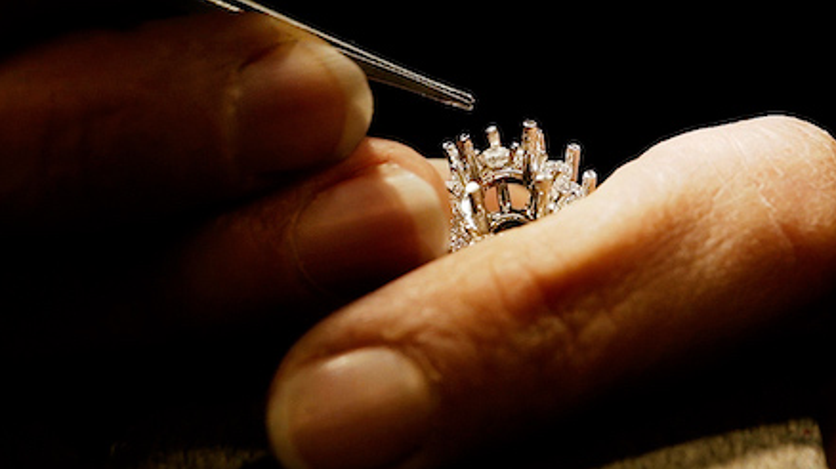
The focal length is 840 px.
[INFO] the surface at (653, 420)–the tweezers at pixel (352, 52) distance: 38 millimetres
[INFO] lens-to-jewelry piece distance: 84 millimetres
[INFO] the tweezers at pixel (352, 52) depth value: 71 millimetres
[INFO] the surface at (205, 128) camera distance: 54 millimetres
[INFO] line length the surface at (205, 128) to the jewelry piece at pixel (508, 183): 37 millimetres
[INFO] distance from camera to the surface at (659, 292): 55 millimetres
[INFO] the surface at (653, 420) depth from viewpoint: 57 millimetres
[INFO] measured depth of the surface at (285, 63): 55 millimetres
